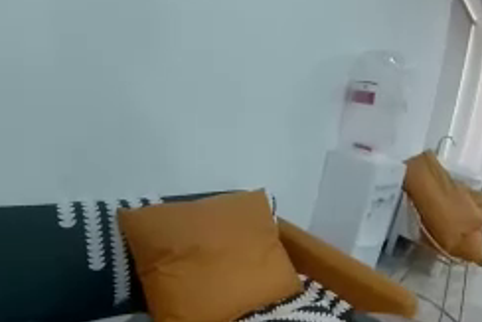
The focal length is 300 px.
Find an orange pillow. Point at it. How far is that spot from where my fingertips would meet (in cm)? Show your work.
Where the fingertips would meet: at (270, 307), depth ~ 11.0 cm
Orange pillow: at (212, 261), depth ~ 77.5 cm
Forward = object depth - fingertip depth = 77.5 - 11.0 = 66.5 cm
Right of the fingertips ~ -10.9 cm
Down from the fingertips ~ 19.0 cm
Total distance = sqrt(forward**2 + right**2 + down**2) = sqrt(66.5**2 + (-10.9)**2 + 19.0**2) = 70.0 cm
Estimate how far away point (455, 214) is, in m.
1.277
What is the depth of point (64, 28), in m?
0.608
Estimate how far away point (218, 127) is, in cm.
97.1
